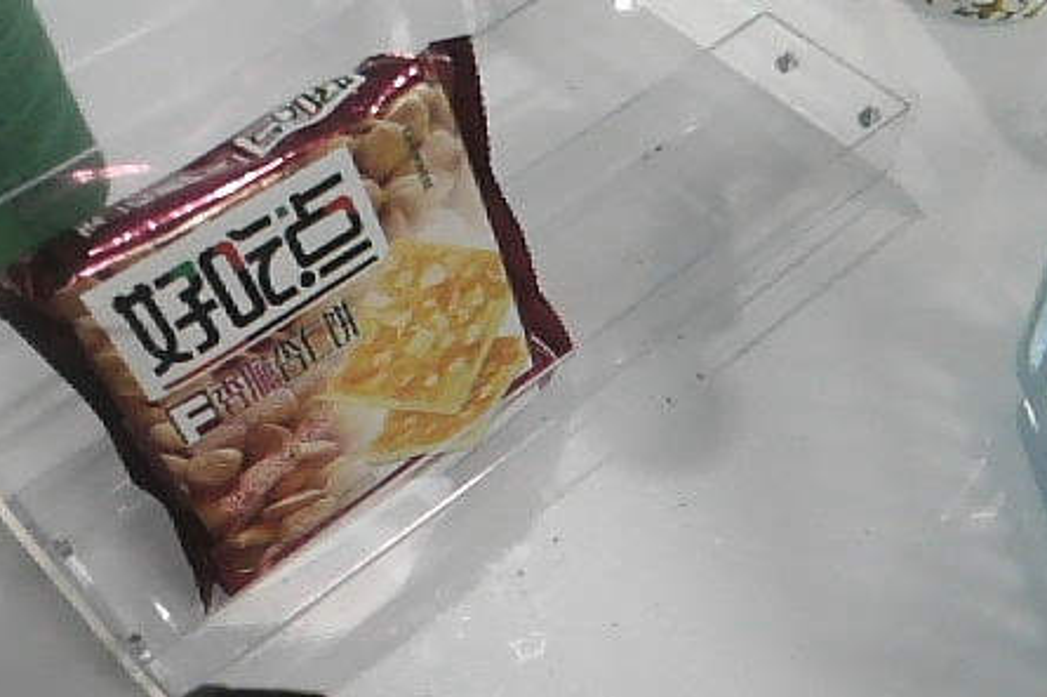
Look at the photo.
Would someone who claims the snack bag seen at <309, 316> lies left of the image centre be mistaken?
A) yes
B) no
B
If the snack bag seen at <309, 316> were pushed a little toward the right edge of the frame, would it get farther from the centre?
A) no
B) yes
A
